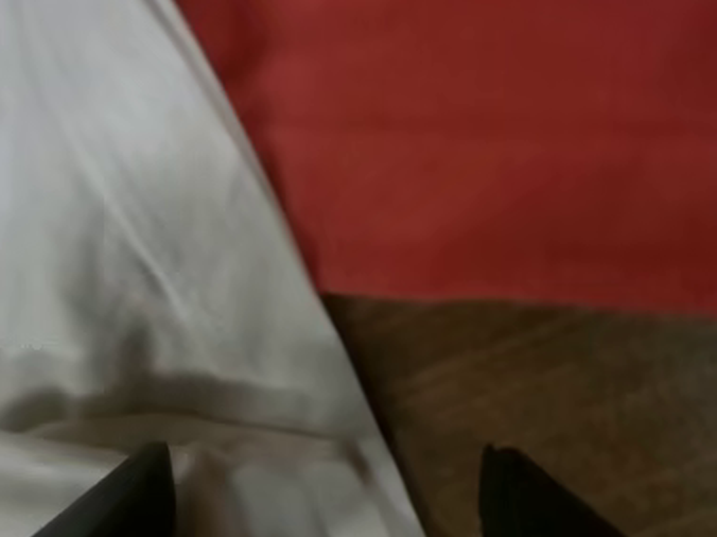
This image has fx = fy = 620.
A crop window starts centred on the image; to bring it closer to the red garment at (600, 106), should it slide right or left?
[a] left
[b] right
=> b
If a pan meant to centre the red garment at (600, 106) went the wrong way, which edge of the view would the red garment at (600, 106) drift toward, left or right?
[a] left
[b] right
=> b
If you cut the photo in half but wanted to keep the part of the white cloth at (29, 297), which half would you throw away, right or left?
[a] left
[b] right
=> b
